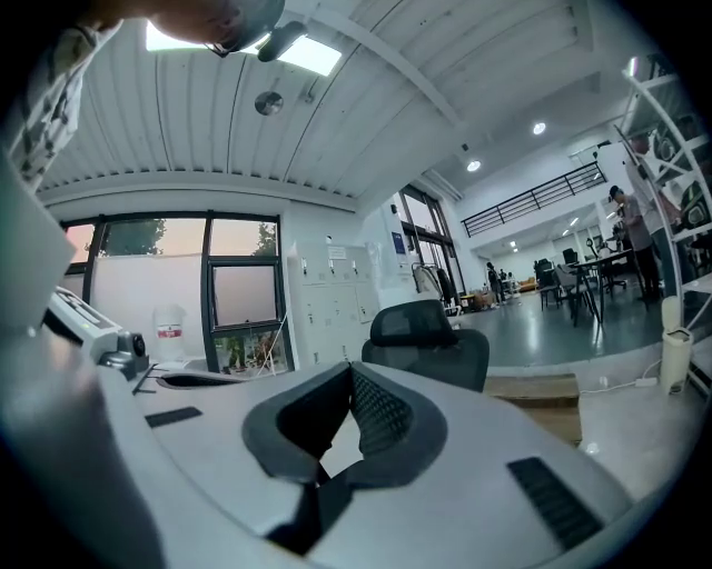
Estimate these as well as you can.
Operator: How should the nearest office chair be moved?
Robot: Hold its backrest and push gently
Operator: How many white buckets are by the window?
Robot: There is one white bucket.
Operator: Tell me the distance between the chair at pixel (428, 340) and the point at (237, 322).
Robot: I get 2.09 metres.
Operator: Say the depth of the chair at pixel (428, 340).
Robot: I'd say 0.55 metres.
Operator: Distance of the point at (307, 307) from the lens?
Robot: It's roughly 1.47 metres from the lens.
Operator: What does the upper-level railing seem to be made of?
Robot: Dark painted metal
